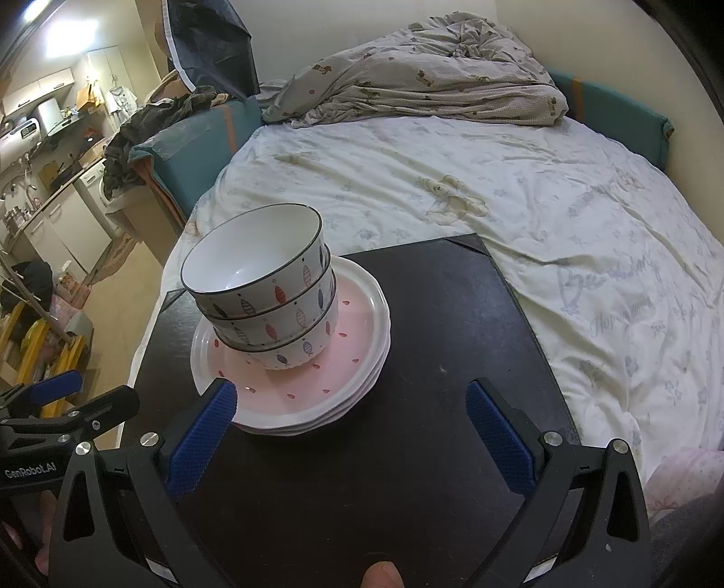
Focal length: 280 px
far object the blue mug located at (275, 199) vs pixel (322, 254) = can't see any blue mug
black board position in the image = (452, 361)
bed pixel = (542, 202)
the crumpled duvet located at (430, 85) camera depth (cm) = 73.7
